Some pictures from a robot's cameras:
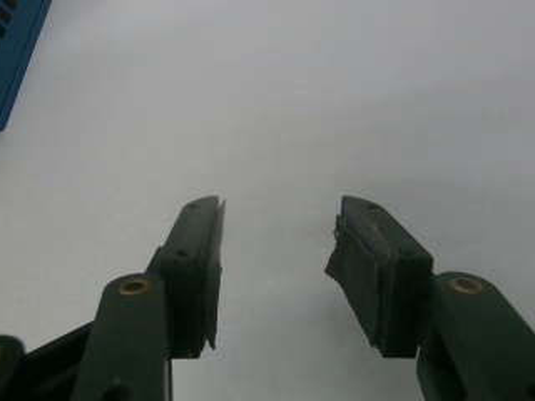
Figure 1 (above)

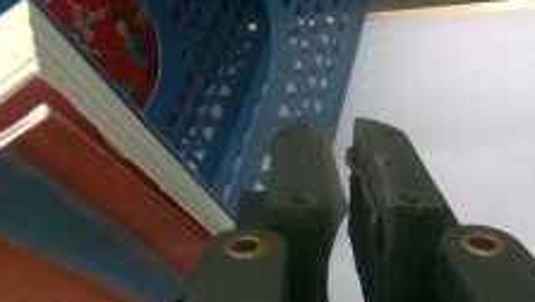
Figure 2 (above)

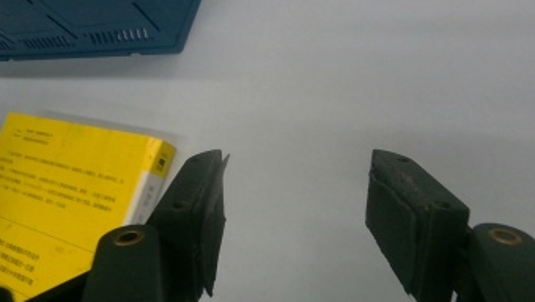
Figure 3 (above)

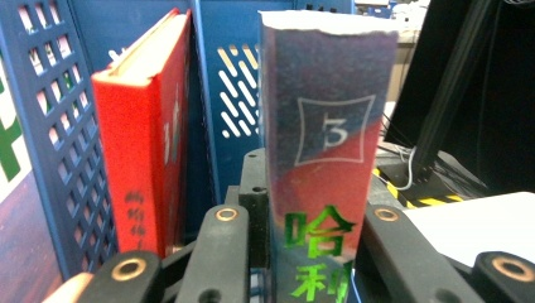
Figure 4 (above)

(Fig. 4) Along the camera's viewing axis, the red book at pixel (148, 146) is 6.3 centimeters out.
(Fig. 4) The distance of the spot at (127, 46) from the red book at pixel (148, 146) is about 18.3 centimeters.
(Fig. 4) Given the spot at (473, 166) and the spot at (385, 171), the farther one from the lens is the spot at (385, 171).
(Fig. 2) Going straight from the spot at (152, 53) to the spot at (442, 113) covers 20.4 centimeters.
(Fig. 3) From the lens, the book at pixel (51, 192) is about 20.9 centimeters away.
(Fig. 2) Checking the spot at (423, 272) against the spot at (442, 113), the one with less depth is the spot at (423, 272).
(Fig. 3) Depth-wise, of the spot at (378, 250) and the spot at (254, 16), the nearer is the spot at (378, 250).
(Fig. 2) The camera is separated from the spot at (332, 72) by 36.0 centimeters.
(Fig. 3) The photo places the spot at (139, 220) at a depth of 18.8 centimeters.
